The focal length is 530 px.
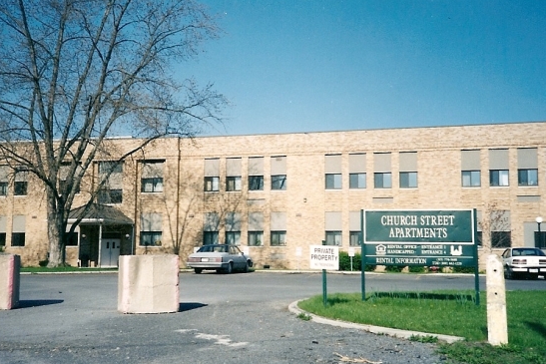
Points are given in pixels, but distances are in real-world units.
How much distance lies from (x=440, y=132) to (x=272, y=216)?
13.1 m

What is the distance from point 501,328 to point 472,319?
208 cm

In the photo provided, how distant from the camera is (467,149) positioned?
117 ft

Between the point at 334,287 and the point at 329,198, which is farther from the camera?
the point at 329,198

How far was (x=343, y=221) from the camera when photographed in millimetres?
36771

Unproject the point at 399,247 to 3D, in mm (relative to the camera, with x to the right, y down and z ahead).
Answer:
(2960, 1540, 12296)

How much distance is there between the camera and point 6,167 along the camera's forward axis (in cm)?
3139

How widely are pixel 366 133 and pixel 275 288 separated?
22579 mm

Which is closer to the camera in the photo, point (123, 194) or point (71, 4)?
point (71, 4)

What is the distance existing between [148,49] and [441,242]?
72.3 ft

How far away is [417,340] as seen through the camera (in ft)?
24.8

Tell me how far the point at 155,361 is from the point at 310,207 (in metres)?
31.2

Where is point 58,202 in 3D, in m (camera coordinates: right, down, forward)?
(-12.03, 1.18, 29.22)

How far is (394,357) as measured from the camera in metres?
6.56

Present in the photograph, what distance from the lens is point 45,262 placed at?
35874 mm

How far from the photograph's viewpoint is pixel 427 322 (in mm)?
8675

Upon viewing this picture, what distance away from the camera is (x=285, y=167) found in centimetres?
3811

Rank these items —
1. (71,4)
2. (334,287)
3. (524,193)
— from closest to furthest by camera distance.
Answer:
(334,287), (71,4), (524,193)

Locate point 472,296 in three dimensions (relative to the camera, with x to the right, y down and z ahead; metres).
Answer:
(4.73, 2.72, 12.48)

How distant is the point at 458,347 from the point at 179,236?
1326 inches

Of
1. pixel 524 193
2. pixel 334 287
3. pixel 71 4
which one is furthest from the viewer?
pixel 524 193

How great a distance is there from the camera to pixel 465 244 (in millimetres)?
11986

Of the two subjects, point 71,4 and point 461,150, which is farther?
point 461,150
